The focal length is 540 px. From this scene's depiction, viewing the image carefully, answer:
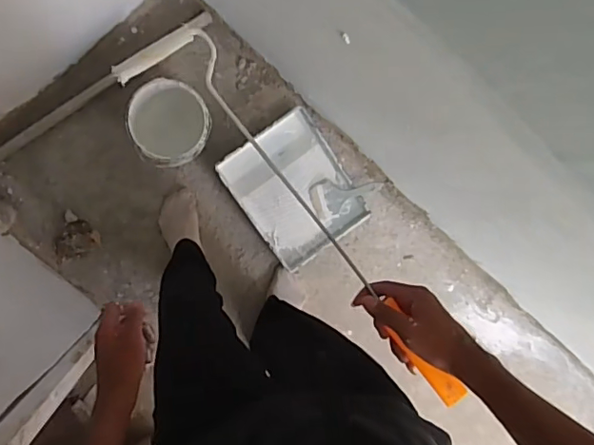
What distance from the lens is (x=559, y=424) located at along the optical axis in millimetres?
542

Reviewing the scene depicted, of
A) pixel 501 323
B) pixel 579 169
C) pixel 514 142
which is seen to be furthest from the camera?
pixel 501 323

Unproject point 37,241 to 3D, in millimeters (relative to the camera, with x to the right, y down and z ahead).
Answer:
(-695, 52, 1456)

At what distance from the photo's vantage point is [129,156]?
1.454m

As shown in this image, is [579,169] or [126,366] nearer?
[126,366]

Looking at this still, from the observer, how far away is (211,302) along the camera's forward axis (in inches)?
54.43

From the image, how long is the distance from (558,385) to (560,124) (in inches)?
53.86

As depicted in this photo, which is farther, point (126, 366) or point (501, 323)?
point (501, 323)

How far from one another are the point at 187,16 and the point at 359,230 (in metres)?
0.760

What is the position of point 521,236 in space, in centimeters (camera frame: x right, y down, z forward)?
(46.5, 2.9, 112.9)

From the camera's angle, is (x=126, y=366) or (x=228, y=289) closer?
(x=126, y=366)

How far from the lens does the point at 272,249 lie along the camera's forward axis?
4.792ft

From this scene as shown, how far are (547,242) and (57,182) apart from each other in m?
1.207

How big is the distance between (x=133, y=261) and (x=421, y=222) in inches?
32.49

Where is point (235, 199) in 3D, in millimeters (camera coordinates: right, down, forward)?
(-163, -62, 1446)

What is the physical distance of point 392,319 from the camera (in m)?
0.600

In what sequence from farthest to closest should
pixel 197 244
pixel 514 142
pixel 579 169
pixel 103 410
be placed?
pixel 197 244
pixel 514 142
pixel 579 169
pixel 103 410

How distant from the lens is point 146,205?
146.8 cm

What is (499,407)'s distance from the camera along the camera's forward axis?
0.572 meters

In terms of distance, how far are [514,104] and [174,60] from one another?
98.5 centimetres

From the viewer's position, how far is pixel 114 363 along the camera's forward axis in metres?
0.629

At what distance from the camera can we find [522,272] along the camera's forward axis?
1327mm

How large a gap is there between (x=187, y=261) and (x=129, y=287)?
0.231 metres
